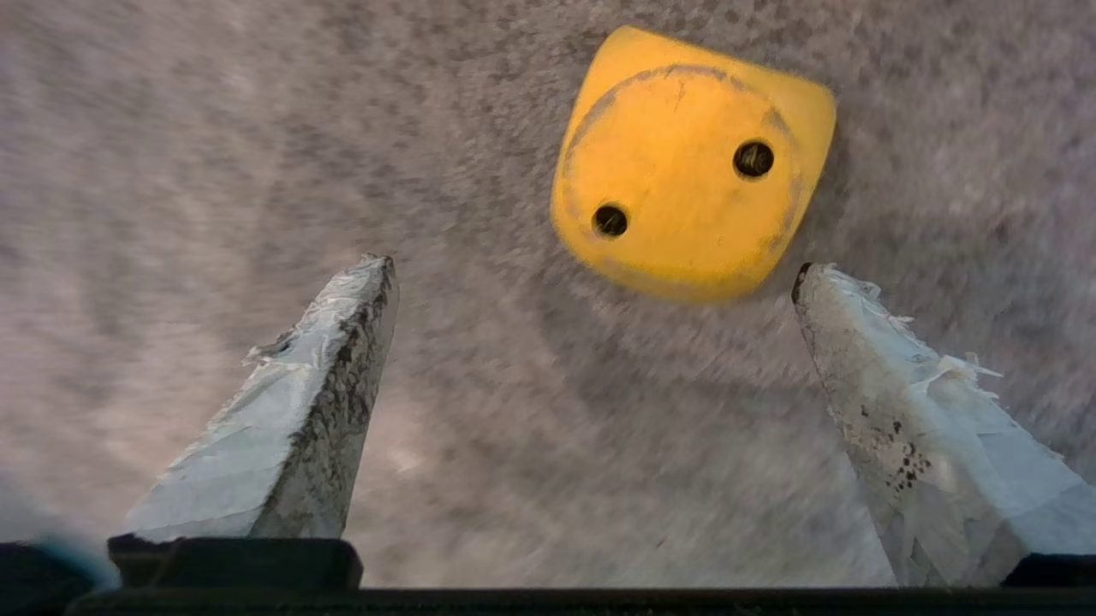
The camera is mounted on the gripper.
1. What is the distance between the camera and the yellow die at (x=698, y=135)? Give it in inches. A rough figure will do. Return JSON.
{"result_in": 4}
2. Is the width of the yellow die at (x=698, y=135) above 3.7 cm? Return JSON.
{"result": true}
